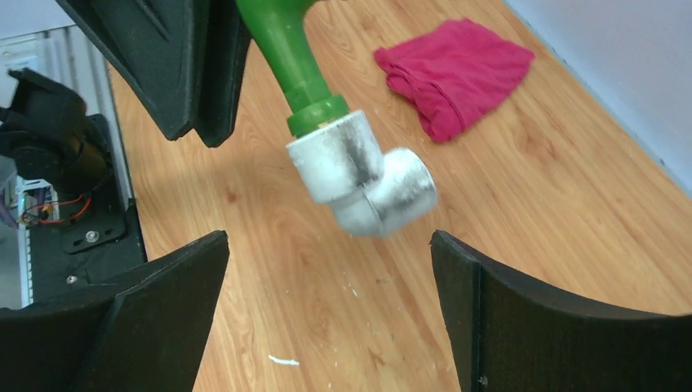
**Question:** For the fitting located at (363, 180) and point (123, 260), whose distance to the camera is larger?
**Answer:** point (123, 260)

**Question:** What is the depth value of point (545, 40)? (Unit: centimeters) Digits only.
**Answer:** 64.3

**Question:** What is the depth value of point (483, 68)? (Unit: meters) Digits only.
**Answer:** 0.555

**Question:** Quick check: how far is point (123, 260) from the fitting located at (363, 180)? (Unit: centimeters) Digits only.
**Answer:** 39.1

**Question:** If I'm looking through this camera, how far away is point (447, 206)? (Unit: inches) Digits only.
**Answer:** 18.4

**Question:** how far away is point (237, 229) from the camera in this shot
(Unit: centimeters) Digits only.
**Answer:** 43.8

